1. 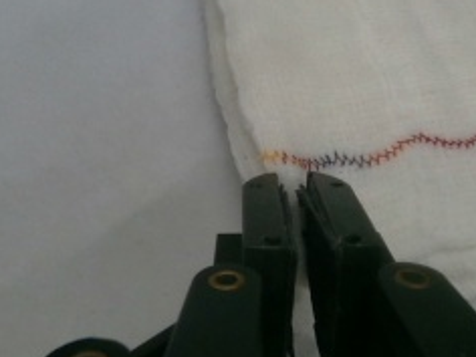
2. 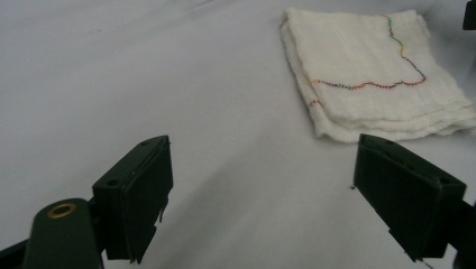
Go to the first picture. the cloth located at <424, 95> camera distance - 120 mm
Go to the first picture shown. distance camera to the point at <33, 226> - 113 mm
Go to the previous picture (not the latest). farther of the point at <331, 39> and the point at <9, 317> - The point at <331, 39>
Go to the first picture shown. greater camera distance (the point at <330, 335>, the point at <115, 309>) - The point at <115, 309>
